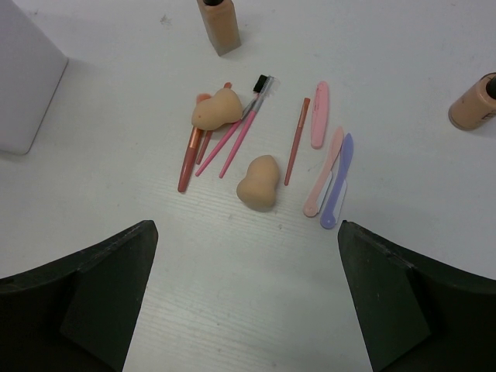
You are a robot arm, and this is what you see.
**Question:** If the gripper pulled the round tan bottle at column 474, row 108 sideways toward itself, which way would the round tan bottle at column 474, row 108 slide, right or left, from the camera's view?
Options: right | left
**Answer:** left

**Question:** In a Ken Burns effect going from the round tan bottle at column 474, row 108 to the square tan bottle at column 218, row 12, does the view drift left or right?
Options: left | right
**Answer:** left

